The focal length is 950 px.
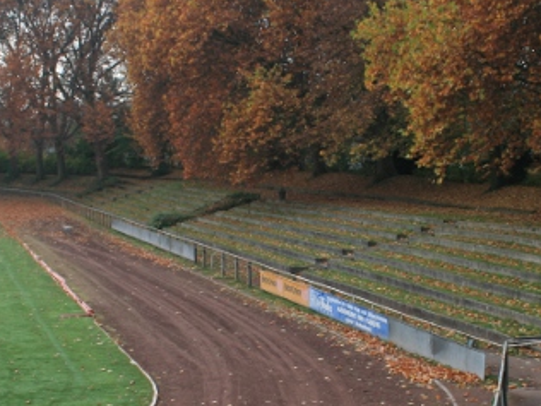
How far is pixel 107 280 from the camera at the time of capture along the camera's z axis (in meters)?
32.8

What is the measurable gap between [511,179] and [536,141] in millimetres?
11431

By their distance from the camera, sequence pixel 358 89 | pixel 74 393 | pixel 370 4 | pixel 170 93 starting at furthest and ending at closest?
pixel 170 93 > pixel 358 89 > pixel 370 4 > pixel 74 393

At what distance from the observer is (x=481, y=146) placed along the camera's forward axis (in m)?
29.9

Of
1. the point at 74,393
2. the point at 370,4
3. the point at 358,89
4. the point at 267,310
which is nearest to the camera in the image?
the point at 74,393

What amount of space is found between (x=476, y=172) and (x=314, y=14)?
967 centimetres

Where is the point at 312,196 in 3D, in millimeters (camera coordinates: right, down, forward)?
(2164, -334, 48500)

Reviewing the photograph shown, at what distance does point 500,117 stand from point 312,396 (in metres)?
15.0

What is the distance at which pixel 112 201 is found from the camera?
6232 centimetres

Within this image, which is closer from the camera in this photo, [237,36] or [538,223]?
[538,223]

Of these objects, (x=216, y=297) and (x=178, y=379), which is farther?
(x=216, y=297)

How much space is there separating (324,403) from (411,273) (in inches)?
472

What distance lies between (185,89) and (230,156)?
17.7 feet

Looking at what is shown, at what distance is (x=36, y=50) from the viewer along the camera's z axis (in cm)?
6635

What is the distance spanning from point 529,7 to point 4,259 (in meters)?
22.4

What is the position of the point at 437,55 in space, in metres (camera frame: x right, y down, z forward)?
(5.04, -4.42, 28.69)

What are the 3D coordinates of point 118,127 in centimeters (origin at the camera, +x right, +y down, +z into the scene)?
(-1124, -556, 7129)

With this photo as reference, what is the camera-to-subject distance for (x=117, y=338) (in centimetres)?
2316

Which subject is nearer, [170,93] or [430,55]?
[430,55]

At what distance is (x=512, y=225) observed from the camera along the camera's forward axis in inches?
1233

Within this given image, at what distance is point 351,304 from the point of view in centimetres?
2371

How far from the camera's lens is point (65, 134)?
69806mm

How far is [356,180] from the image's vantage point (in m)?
49.2
